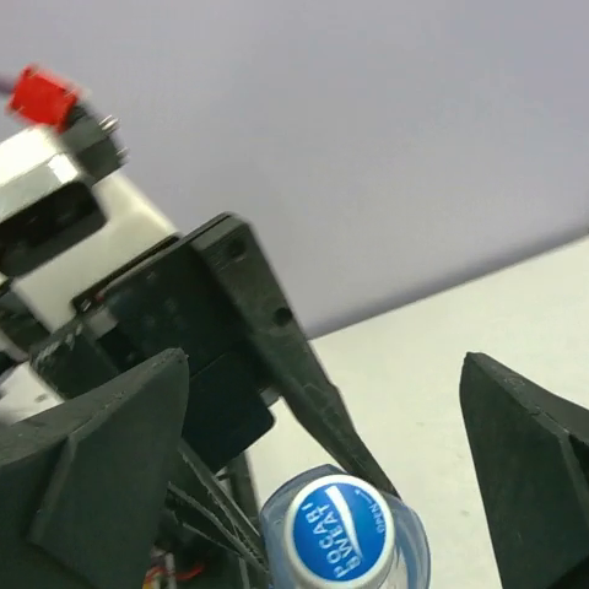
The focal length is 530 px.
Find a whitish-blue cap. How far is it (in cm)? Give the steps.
Position in the image: (339, 533)
Edge pixels: (285, 531), (394, 531)
Size in the image = 394 − 285 = 109 px
True size ≈ 3.0 cm
Depth = focal length × true size / size in the image = 530 × 3.0 / 109 = 14.6 cm
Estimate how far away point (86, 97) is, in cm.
58.3
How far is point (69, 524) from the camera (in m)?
0.083
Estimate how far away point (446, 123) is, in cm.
76.2
